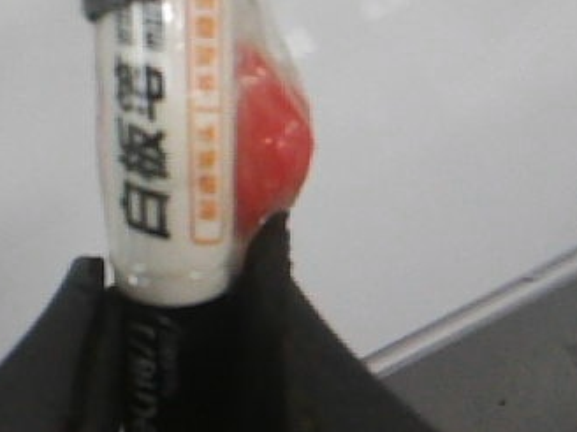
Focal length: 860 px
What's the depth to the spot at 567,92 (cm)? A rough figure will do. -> 34 cm.
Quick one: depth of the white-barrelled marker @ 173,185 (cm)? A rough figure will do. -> 10 cm.
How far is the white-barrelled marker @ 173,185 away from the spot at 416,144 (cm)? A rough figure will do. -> 24 cm.
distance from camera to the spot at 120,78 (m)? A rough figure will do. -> 0.09 m.
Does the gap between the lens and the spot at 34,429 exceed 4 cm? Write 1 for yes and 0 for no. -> 1
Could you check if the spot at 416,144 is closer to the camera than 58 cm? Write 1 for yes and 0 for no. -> 1
